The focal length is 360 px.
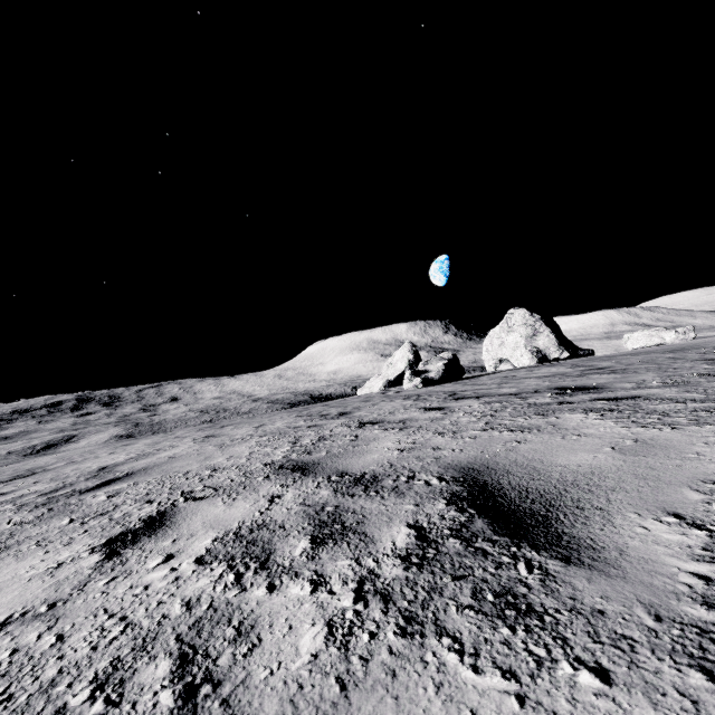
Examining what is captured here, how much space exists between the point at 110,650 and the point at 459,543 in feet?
3.64

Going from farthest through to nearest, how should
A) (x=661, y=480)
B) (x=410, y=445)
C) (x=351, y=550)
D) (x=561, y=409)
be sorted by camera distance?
(x=561, y=409)
(x=410, y=445)
(x=661, y=480)
(x=351, y=550)

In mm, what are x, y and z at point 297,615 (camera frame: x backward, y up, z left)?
(-1030, -742, 172)

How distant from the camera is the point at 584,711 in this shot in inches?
24.5

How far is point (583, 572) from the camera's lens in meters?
0.98

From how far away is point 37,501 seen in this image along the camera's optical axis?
354 centimetres

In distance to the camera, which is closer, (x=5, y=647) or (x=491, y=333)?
(x=5, y=647)

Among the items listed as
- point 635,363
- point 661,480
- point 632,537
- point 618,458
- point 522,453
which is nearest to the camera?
point 632,537

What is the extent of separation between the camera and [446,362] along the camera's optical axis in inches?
574

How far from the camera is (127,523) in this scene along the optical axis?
88.2 inches

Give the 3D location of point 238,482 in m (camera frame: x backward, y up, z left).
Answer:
(-2.79, -0.97, 0.93)

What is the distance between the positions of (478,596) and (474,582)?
61mm

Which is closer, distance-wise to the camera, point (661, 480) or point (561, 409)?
point (661, 480)

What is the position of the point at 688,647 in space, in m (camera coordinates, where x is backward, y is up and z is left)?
(-0.71, -0.58, -0.66)

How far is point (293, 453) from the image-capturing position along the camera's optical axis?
3.66m

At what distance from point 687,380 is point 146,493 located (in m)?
5.63

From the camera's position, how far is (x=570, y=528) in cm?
122

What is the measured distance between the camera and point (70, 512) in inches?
111

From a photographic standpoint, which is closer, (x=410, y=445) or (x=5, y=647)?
(x=5, y=647)

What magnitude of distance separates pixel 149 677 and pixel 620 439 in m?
2.44

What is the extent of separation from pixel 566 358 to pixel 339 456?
30222 mm

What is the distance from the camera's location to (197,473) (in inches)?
137

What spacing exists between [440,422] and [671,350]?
10.8 meters
